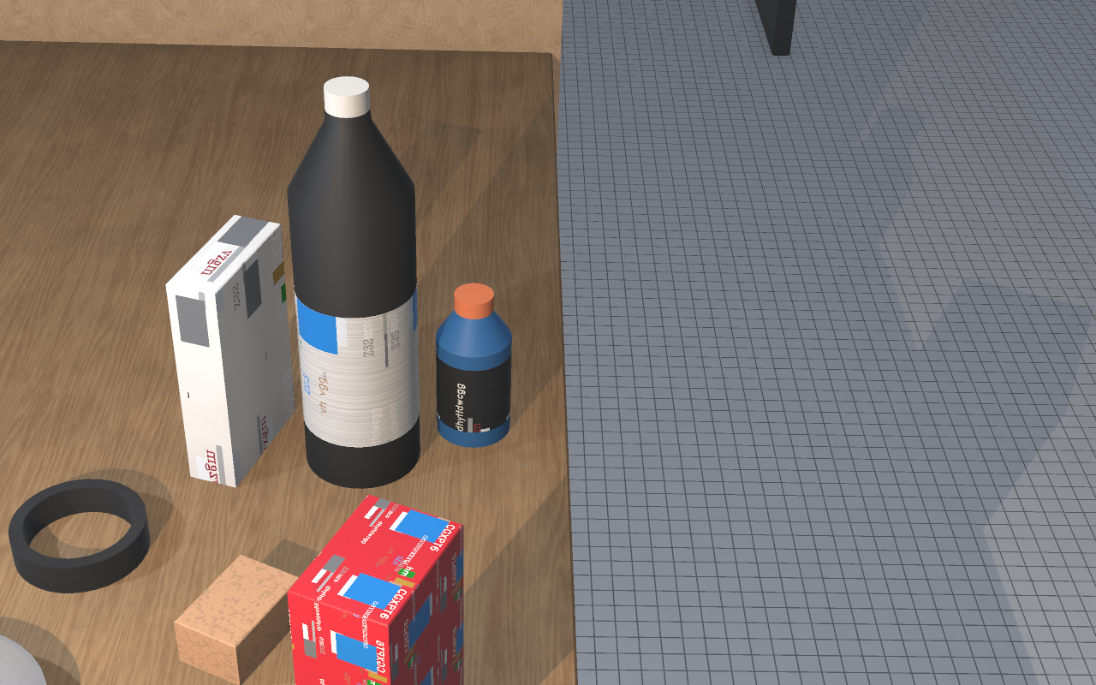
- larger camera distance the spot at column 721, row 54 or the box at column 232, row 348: The spot at column 721, row 54
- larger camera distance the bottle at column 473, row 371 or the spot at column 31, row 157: The spot at column 31, row 157
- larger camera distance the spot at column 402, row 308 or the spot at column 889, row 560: The spot at column 889, row 560
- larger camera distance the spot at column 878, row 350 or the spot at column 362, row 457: The spot at column 878, row 350
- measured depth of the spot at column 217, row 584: 103.3 cm
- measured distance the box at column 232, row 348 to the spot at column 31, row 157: 58.9 cm
